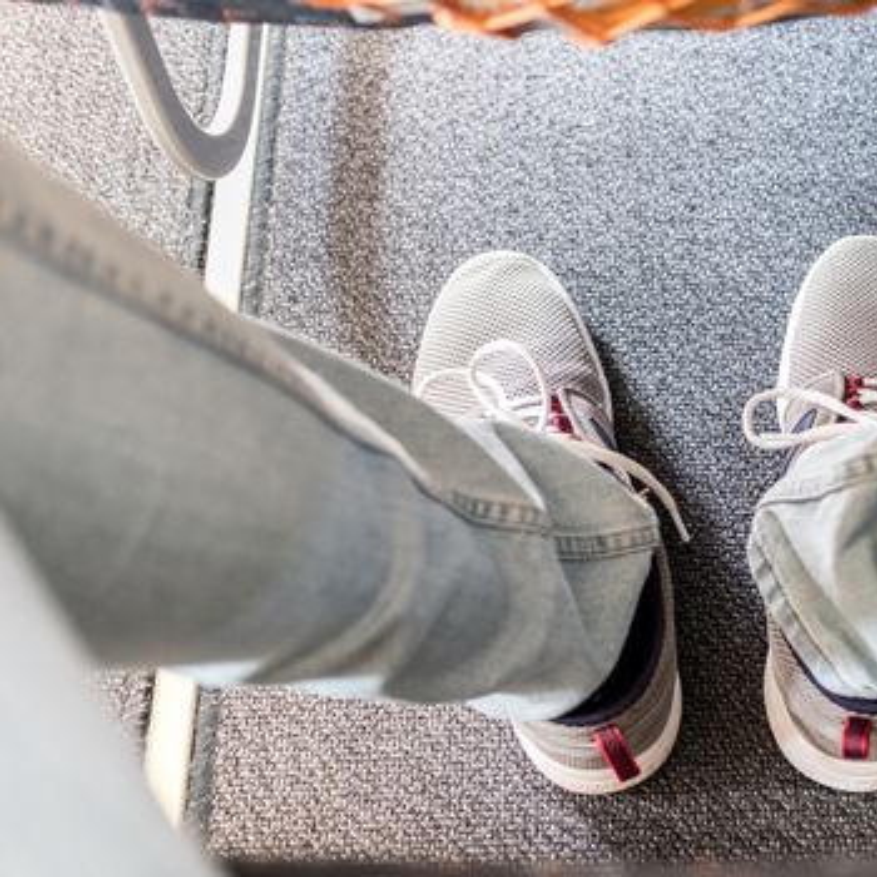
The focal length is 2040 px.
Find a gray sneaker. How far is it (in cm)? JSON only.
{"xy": [825, 399], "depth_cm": 104.6}
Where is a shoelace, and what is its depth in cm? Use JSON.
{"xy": [547, 419], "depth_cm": 107.2}
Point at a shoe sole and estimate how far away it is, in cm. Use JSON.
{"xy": [833, 765], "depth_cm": 103.6}
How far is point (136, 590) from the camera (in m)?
0.695
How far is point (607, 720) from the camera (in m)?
0.985
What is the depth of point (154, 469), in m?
0.684
